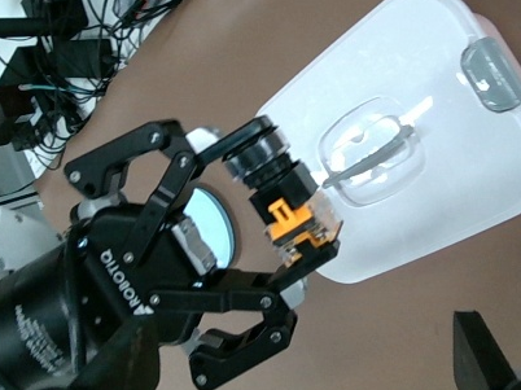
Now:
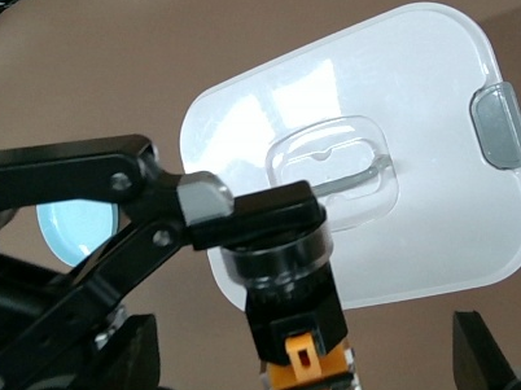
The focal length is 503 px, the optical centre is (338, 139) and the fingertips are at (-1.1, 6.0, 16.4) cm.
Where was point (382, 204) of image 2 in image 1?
[415, 166]
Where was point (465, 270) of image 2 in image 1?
[494, 206]
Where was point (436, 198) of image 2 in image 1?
[455, 151]
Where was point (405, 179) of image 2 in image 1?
[427, 141]
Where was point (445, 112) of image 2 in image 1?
[443, 76]
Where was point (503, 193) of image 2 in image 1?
[508, 132]
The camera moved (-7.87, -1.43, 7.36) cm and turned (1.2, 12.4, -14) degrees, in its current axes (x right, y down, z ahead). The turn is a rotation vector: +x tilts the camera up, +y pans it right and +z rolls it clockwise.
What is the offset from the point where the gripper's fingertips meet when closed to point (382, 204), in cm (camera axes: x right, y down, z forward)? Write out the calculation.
Match in image 1: (415, 166)
Lens distortion: small
Without the rotation = (415, 166) rotated by (-1.2, -12.4, 14) degrees = (297, 181)
Parallax in x = 297 - 382 = -85 px
Pixels from centre = 297 - 338 = -41 px
Depth = (focal length · move right - pixels from centre · move ahead) / parallax = (503 · (-7.87) - (-41) · 7.36) / (-85) = (-3958.61 - (-301.76)) / (-85) = -3656.85 / (-85) = 43.0 cm
Right of the camera = (x - centre x) · depth / focal length = (382 - 338) · 43.0 / 503 = 3.8 cm
Down from the camera = (y - centre y) · depth / focal length = (204 - 139) · 43.0 / 503 = 5.6 cm
From the fingertips = (right, down, depth) - fingertips = (3.8, 5.6, 43.0) - (-1.1, 6.0, 16.4) = (4.9, -0.4, 26.6) cm
Between the fingers? no
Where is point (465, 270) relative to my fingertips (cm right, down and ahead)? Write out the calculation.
Match in image 1: (494, 206)
Lens distortion: small
Without the rotation = (494, 206) rotated by (-1.2, -12.4, 14) degrees = (361, 236)
Parallax in x = 361 - 465 = -104 px
Pixels from centre = 361 - 338 = 23 px
Depth = (focal length · move right - pixels from centre · move ahead) / parallax = (503 · (-7.87) - 23 · 7.36) / (-104) = (-3958.61 - 169.28) / (-104) = -4127.89 / (-104) = 39.7 cm
Right of the camera = (x - centre x) · depth / focal length = (465 - 338) · 39.7 / 503 = 10.0 cm
Down from the camera = (y - centre y) · depth / focal length = (270 - 139) · 39.7 / 503 = 10.3 cm
From the fingertips = (right, down, depth) - fingertips = (10.0, 10.3, 39.7) - (-1.1, 6.0, 16.4) = (11.1, 4.3, 23.3) cm
Between the fingers? no
